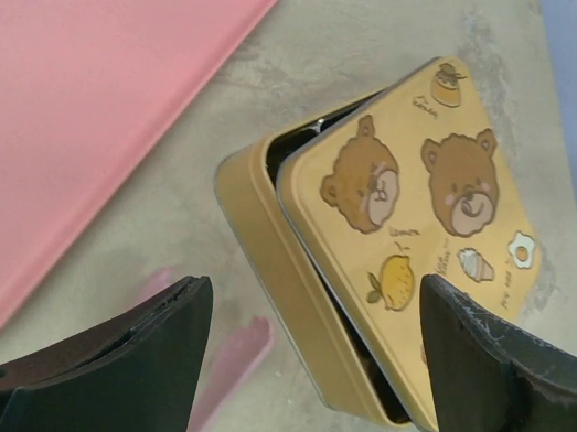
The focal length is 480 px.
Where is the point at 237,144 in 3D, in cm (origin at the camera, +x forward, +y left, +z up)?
(29.4, 3.0, 4.4)

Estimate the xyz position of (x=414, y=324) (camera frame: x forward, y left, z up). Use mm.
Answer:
(260, -71, -61)

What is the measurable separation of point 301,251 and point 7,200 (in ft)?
0.451

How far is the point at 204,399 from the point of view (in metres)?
0.263

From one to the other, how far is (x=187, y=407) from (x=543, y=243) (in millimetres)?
440

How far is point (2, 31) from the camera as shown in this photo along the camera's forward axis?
23.6 cm

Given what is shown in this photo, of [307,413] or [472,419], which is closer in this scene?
[472,419]

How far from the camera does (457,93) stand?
313mm

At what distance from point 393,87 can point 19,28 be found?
0.198 metres

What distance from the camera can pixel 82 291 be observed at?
0.240 m

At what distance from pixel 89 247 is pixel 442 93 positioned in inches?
9.03

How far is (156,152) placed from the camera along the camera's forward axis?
268 mm

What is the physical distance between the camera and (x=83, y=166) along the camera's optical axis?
247 millimetres

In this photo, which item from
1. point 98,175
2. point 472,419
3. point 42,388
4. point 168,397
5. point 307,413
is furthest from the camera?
point 307,413

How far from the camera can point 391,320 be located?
25.0 cm

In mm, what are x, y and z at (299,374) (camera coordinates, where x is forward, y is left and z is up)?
(296, -8, -98)

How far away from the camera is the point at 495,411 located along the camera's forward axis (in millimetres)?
77

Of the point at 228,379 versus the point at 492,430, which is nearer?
the point at 492,430

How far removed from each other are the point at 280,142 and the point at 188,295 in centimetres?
13.8

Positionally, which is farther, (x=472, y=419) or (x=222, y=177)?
(x=222, y=177)

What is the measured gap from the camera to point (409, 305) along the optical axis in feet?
0.859

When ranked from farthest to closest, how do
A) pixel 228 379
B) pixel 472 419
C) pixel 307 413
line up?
pixel 307 413 > pixel 228 379 > pixel 472 419

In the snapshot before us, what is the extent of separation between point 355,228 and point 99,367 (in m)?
0.178
